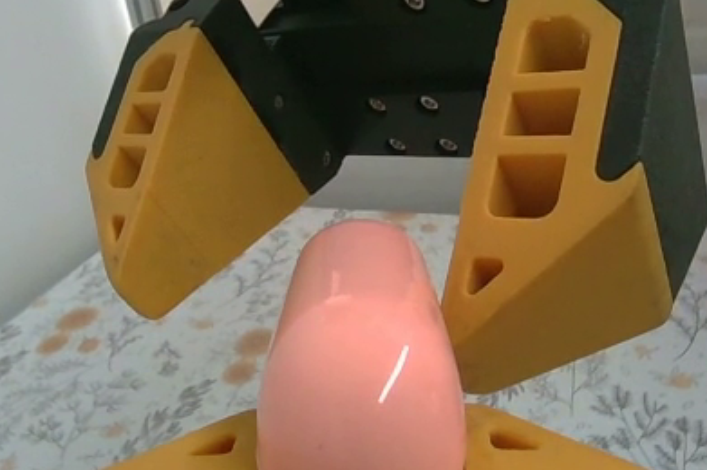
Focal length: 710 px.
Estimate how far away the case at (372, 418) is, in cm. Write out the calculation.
True size ≈ 2.1 cm
Opposite edges: (257, 418), (463, 418)
Apparent size = 463 - 257 = 206 px
Distance from the camera = focal length × true size / apparent size = 710 × 2.1 / 206 = 7.2 cm
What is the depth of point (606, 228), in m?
0.098
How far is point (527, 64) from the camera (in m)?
0.114
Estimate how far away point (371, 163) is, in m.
0.916
